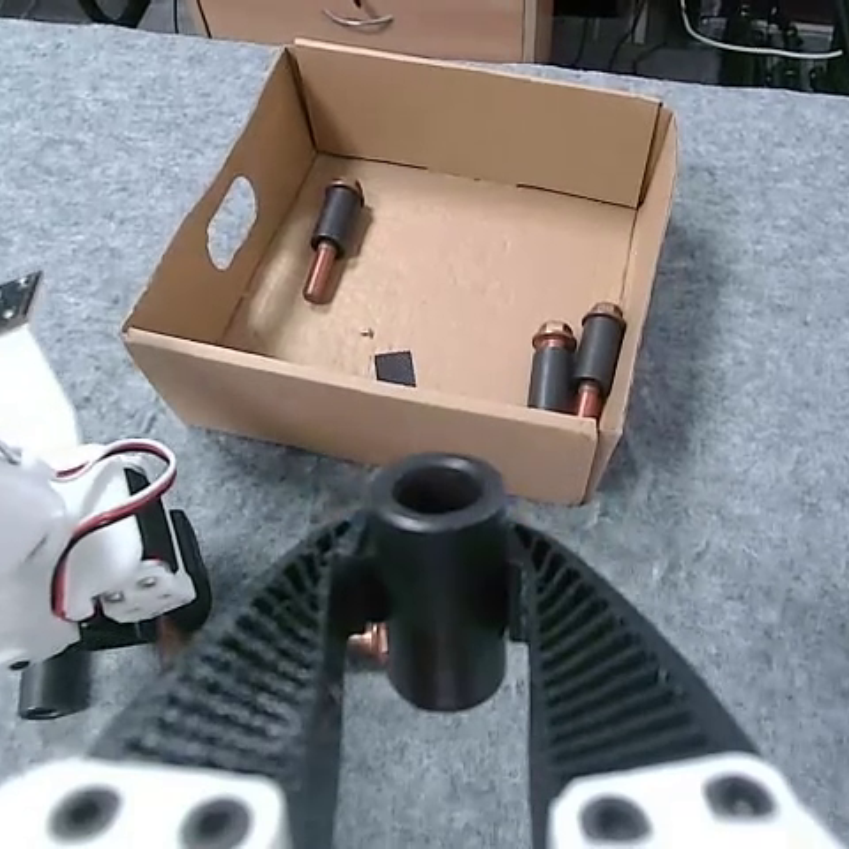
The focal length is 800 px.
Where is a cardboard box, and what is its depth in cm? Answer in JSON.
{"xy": [370, 414], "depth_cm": 30.4}
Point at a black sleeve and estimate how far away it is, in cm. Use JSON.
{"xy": [443, 586], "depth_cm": 11.8}
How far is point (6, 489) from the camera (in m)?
0.224
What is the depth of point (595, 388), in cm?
34.5
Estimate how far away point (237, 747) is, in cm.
8.4
